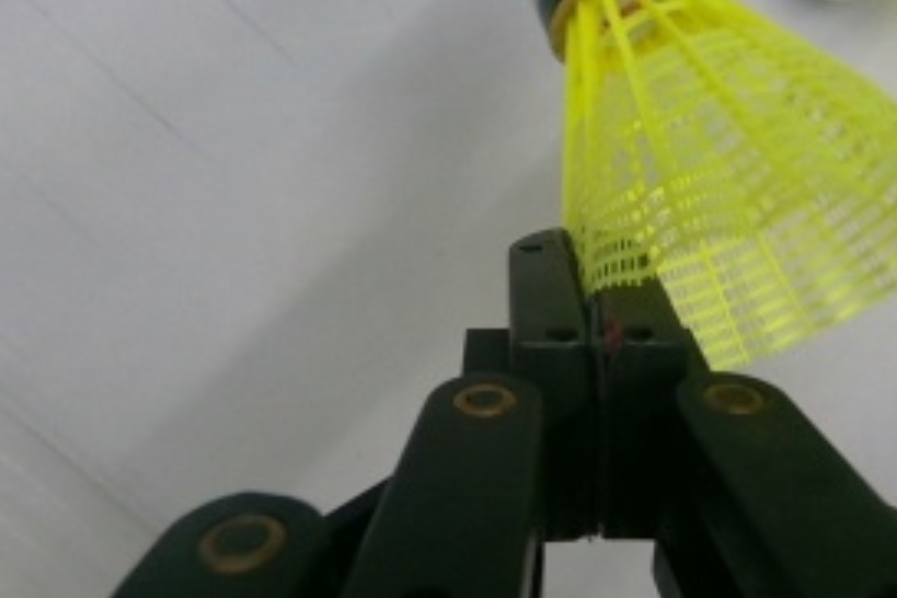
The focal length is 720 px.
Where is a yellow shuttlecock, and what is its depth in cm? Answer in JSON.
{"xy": [767, 192], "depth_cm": 9.5}
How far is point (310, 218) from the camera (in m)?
0.164
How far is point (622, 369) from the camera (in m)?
0.086
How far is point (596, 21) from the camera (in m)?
0.101
